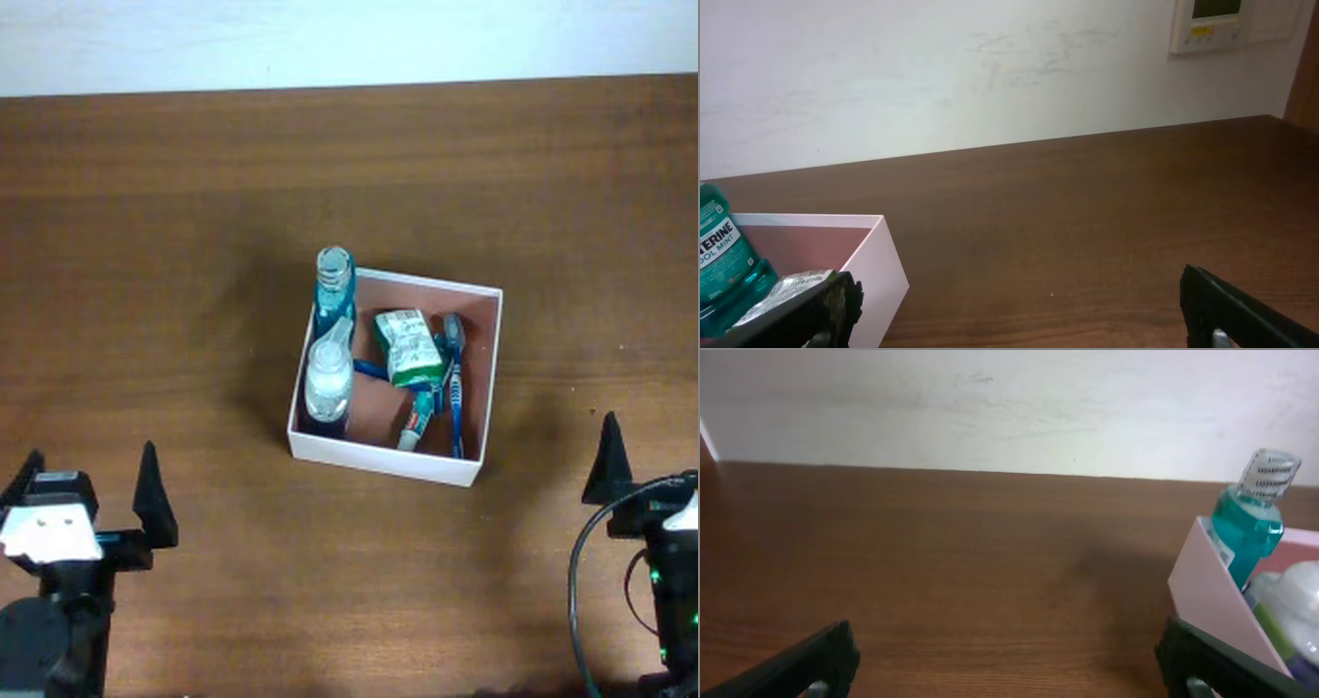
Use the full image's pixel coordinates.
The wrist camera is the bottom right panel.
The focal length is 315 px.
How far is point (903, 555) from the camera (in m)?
0.40
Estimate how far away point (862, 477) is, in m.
0.58
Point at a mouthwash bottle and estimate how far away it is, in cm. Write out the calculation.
Location: (1248, 526)
Edges: (1229, 569), (1278, 450)
Span in the image = sqrt((1278 - 1229)^2 + (569 - 450)^2) = 129 px
Physical span ≈ 10.4 cm
Depth = focal length * physical span / span in the image = 315 * 10.4 / 129 = 25.4 cm
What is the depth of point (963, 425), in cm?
58.3
